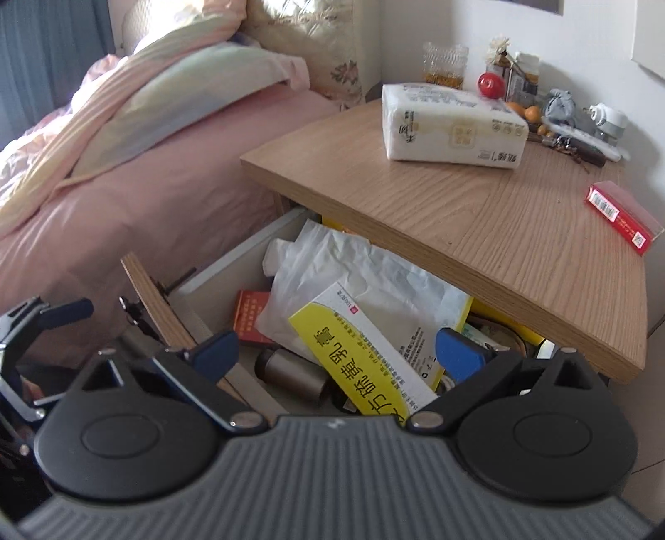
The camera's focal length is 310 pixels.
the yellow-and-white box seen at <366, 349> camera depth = 231 mm
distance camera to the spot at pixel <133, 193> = 354 mm
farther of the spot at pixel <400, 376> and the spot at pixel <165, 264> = the spot at pixel <165, 264>
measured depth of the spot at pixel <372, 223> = 226 mm
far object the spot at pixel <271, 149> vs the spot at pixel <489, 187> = the spot at pixel <271, 149>
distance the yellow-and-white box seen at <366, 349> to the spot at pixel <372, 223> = 96 mm
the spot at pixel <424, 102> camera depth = 243 mm
